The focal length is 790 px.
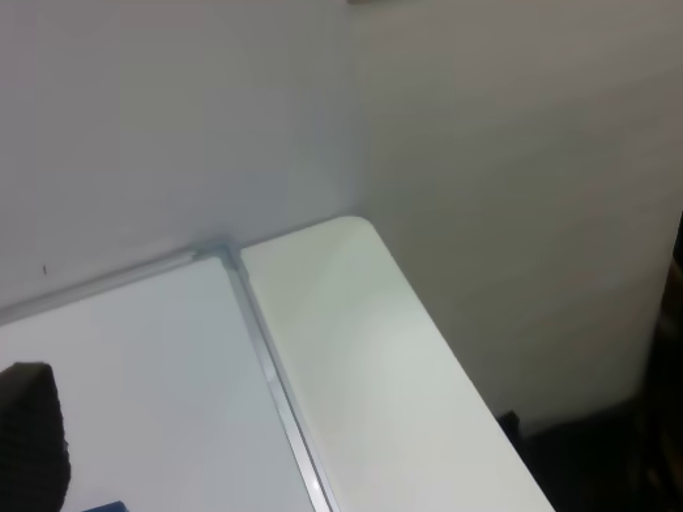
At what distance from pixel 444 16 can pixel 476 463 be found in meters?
0.431

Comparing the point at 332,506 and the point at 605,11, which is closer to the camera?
the point at 332,506

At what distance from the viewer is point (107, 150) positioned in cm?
75.6

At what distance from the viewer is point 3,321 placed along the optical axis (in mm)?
821

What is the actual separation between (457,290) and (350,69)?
0.422m

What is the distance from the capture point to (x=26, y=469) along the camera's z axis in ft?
0.356

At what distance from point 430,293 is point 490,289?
0.102 m

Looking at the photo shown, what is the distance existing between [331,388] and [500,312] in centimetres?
52.1

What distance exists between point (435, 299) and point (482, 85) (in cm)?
34.1

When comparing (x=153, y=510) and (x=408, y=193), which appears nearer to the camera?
(x=153, y=510)

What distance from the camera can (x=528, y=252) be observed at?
110.5 centimetres

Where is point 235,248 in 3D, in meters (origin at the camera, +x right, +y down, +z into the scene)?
(-0.117, -0.008, 0.886)

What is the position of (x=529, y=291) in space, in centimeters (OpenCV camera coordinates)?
(27.9, 5.3, 117.3)

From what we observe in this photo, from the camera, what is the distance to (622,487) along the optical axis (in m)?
1.514

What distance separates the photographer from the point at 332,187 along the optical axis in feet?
2.917

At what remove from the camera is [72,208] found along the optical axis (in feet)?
2.581

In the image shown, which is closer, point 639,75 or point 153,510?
point 153,510

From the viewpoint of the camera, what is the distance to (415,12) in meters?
0.773

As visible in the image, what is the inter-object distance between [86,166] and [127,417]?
0.236 metres

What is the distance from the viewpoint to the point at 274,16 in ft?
2.368

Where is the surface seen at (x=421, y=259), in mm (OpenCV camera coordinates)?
(104, 4, 1031)
